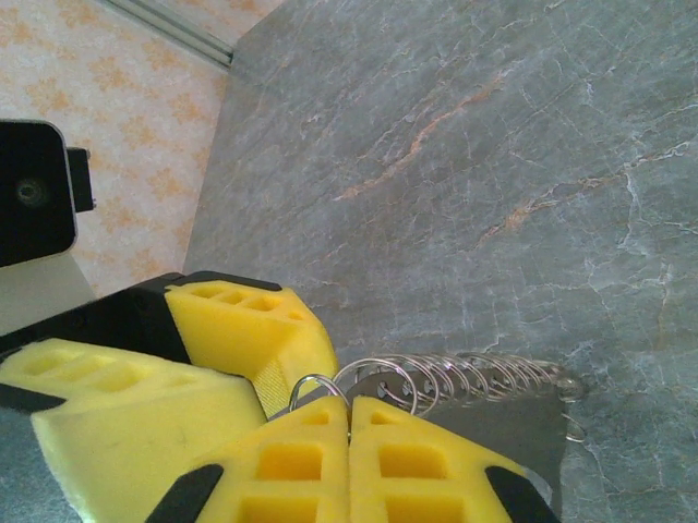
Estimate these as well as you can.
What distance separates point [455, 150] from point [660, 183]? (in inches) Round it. 5
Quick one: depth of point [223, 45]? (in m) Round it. 0.75
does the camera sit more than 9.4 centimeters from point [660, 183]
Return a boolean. True
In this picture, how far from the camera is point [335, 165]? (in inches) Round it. 16
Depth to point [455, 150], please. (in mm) 305
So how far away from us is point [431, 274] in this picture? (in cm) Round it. 30
